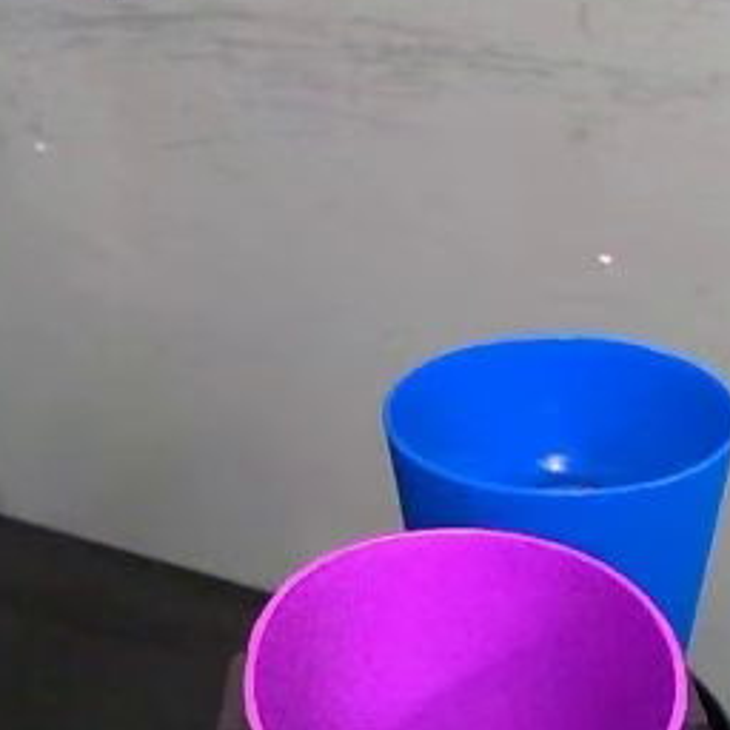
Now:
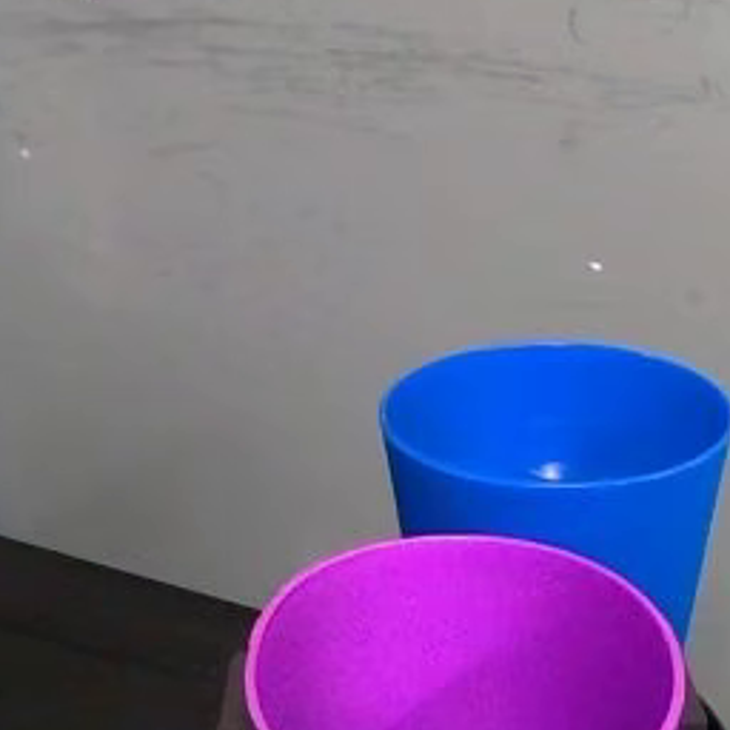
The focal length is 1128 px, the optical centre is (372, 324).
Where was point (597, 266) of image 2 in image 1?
[606, 259]
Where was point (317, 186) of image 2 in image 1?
[329, 180]
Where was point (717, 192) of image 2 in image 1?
[725, 186]
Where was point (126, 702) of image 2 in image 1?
[140, 680]
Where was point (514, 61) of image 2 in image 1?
[525, 56]
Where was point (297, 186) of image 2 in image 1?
[310, 180]
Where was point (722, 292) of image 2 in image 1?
out of view
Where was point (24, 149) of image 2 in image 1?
[39, 143]
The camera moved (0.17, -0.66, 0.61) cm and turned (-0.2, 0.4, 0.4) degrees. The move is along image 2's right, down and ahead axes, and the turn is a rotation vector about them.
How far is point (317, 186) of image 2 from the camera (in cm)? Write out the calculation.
Match in image 1: (329, 180)
Lens distortion: small
With the camera's turn undone = (329, 180) rotated by (0.2, -0.4, -0.4) degrees = (320, 176)
Shift in y = 176 - 186 = -10 px
Pixels from centre = 176 - 324 = -148 px
Depth = (focal length · move down - pixels from centre · move ahead) / shift = (1128 · (-0.66) - (-148) · 0.61) / (-10) = (-744.48 - (-90.28)) / (-10) = -654.2 / (-10) = 65.4 cm
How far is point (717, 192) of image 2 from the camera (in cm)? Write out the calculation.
Match in image 1: (725, 186)
Lens distortion: small
With the camera's turn undone = (725, 186) rotated by (0.2, -0.4, -0.4) degrees = (716, 180)
Shift in y = 180 - 192 = -12 px
Pixels from centre = 180 - 324 = -144 px
Depth = (focal length · move down - pixels from centre · move ahead) / shift = (1128 · (-0.66) - (-144) · 0.61) / (-12) = (-744.48 - (-87.84)) / (-12) = -656.64 / (-12) = 54.7 cm
